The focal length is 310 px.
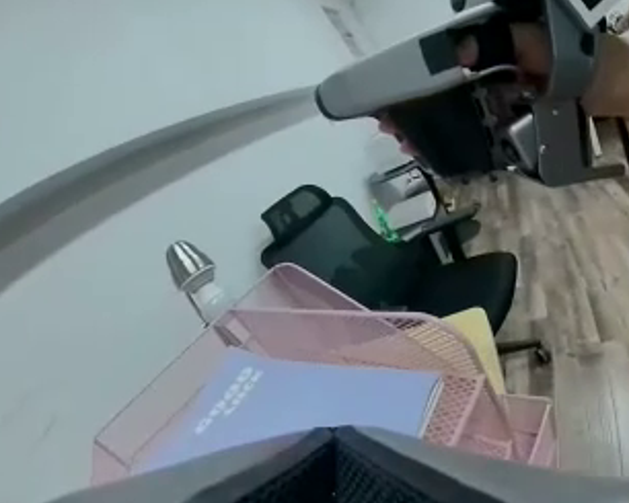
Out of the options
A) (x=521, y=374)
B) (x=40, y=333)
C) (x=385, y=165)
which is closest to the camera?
(x=40, y=333)

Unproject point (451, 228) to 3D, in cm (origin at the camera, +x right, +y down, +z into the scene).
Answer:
(56.8, -10.0, 122.7)

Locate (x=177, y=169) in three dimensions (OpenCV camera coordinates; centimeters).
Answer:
(-56.3, -34.5, 121.9)

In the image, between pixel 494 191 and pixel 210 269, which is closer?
pixel 210 269

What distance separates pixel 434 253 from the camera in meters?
1.627

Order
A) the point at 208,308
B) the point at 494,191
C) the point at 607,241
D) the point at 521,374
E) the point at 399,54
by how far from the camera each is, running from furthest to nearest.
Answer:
the point at 494,191
the point at 607,241
the point at 521,374
the point at 208,308
the point at 399,54

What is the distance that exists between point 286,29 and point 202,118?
1.259 metres

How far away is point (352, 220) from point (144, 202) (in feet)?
3.019

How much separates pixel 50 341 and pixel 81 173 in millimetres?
529

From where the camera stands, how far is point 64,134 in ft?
2.558

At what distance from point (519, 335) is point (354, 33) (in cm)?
329.5

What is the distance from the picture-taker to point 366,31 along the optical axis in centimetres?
329.8

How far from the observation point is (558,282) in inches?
52.16

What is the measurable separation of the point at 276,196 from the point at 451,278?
0.956 meters

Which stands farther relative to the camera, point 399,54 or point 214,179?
point 214,179

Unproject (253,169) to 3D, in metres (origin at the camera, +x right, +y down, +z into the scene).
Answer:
(-0.307, -0.419, 1.545)

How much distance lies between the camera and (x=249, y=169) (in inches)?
60.07

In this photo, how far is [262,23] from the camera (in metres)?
1.749

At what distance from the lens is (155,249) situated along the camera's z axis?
3.474 feet

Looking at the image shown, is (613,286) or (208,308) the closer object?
(208,308)

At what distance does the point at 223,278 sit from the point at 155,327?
346 mm

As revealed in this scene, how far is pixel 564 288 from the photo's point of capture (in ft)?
4.139

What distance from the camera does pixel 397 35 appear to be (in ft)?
10.460
